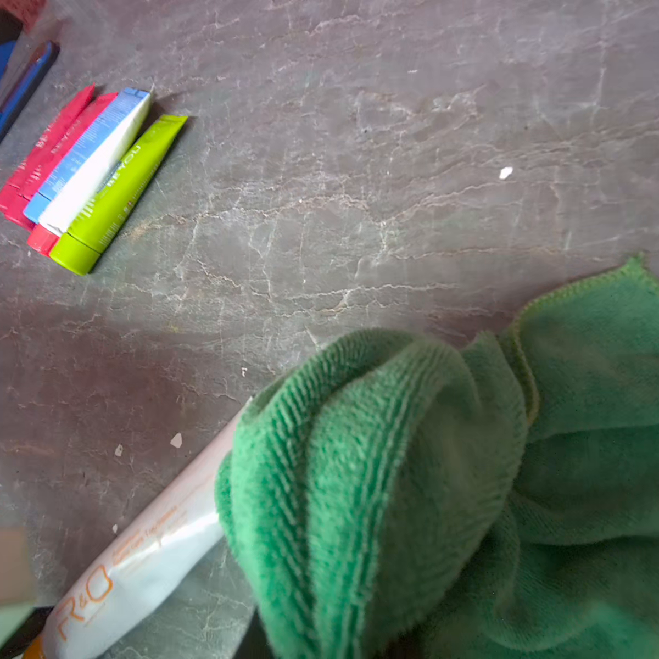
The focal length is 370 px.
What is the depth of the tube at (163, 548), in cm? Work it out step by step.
True span ~ 3.9 cm
Edge pixels: (134, 520), (188, 573)
Span in pixels = sqrt((188 - 134)**2 + (573 - 520)**2) = 76 px
Depth = focal length * true span / span in pixels = 370 * 3.9 / 76 = 19.0 cm
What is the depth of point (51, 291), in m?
0.332
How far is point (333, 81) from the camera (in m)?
0.272
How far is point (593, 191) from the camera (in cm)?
18.2
